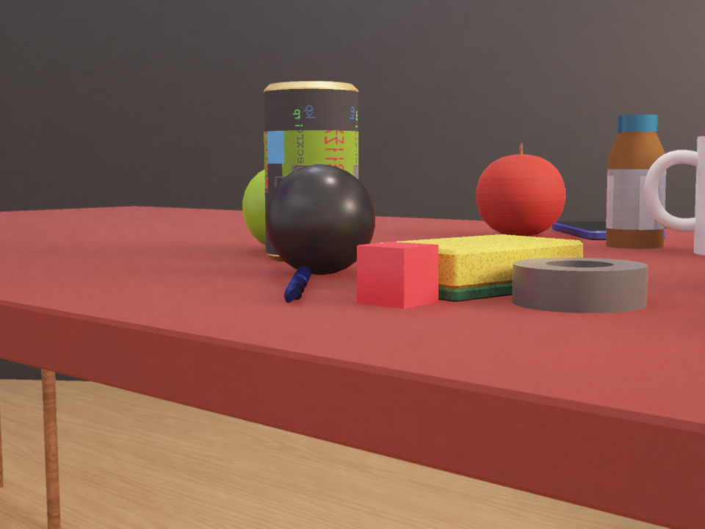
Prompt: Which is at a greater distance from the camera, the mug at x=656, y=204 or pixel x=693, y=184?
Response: Pixel x=693, y=184.

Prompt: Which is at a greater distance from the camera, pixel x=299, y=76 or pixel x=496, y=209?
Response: Pixel x=299, y=76.

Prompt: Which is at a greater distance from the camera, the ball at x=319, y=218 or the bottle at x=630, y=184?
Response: The bottle.

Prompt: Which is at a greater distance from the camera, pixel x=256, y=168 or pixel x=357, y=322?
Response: Pixel x=256, y=168.

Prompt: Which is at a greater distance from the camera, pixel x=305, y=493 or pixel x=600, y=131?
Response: Pixel x=600, y=131.

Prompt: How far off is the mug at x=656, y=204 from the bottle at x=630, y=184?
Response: 0.04 m.

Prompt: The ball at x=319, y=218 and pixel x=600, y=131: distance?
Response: 2.91 m.

